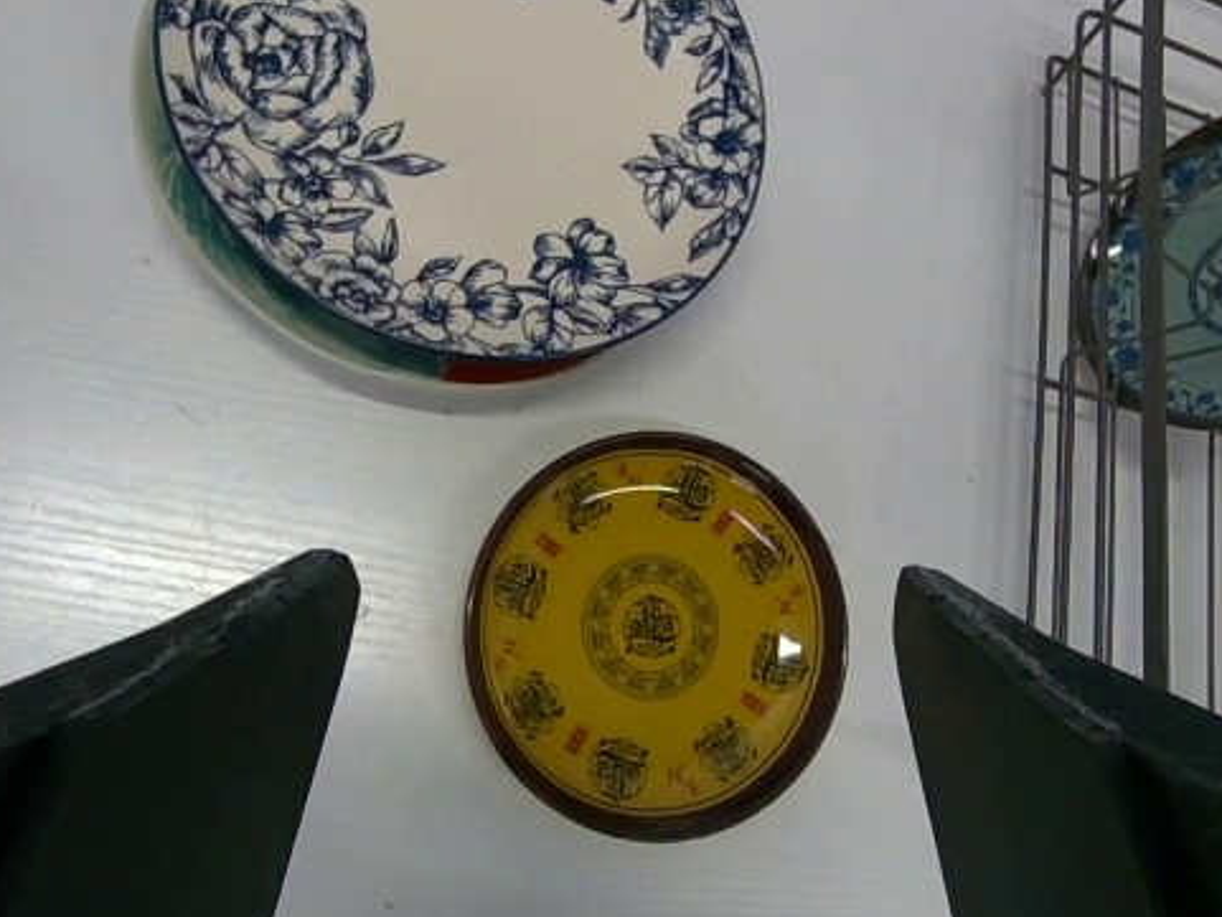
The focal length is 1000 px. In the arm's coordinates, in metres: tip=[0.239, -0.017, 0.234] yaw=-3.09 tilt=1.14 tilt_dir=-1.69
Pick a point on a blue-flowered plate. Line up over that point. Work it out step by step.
Blue-flowered plate: pixel (463, 95)
Where the gripper would land: (430, 654)
Gap right in the picture ≈ -0.005 m, ignoring height (the point only appears right of the landing spot because of the viewpoint)
Gap up in the picture ≈ 0.200 m
Picture right, in the arm's axes = (cos(yaw), sin(yaw)) = (cos(-3.09), sin(-3.09)) = (-0.999, -0.052)
Picture up, in the arm's axes = (-sin(yaw), cos(yaw)) = (0.052, -0.999)
Move = gap right × picture right + gap up × picture up = -0.005 × (-0.999, -0.052) + 0.200 × (0.052, -0.999) = (0.015, -0.200) m
Target = tip + move = (0.239, -0.017) + (0.015, -0.200) = (0.254, -0.217) m
Length of the move = √(0.015² + (-0.200)²) = 0.201 m
Lined up before moving (within 0.02 m)? 0.201 ≥ 0.02, so no
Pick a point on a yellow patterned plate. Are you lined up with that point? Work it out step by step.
Yellow patterned plate: pixel (654, 603)
Where the gripper would land: (430, 654)
Gap right in the picture ≈ 0.081 m
Gap up in the picture ≈ 0.021 m
Picture right, in the arm's axes = (cos(yaw), sin(yaw)) = (cos(-3.09), sin(-3.09)) = (-0.999, -0.052)
Picture up, in the arm's axes = (-sin(yaw), cos(yaw)) = (0.052, -0.999)
Move = gap right × picture right + gap up × picture up = 0.081 × (-0.999, -0.052) + 0.021 × (0.052, -0.999) = (-0.080, -0.025) m
Target = tip + move = (0.239, -0.017) + (-0.080, -0.025) = (0.159, -0.042) m
Length of the move = √((-0.080)² + (-0.025)²) = 0.084 m
Lined up (within 0.02 m)? 0.084 ≥ 0.02, so no
